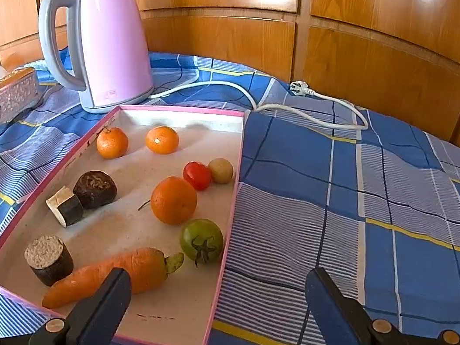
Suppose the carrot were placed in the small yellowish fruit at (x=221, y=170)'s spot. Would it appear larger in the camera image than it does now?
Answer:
no
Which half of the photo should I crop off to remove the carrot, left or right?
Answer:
left
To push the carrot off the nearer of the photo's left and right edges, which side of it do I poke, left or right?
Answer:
right
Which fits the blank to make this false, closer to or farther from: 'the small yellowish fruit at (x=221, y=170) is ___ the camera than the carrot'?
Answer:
closer to
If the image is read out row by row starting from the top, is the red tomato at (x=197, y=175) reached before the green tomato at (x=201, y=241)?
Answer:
yes
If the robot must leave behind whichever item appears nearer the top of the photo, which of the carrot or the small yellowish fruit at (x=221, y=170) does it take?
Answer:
the carrot
